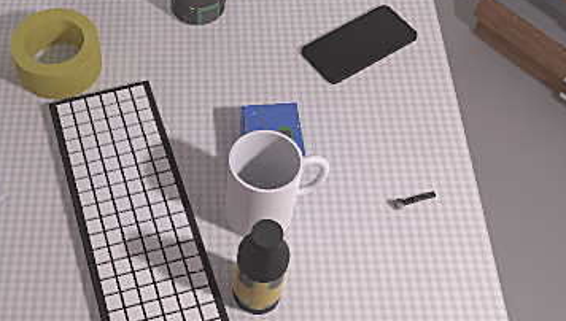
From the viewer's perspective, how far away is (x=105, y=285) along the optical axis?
2.661 feet

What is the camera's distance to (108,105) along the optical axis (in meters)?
0.939

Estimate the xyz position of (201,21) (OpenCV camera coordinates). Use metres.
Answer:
(-0.109, -0.186, 1.034)

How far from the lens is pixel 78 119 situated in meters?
0.923

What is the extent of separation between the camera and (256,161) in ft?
2.865

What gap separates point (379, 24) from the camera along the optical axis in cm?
106.1

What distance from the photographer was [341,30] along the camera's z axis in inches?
41.32

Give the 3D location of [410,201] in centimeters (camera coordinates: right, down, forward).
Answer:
(14.2, 4.6, 91.7)

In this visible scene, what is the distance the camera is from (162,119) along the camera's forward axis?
956mm

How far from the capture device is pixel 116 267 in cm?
82.4

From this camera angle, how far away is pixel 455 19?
232.5cm
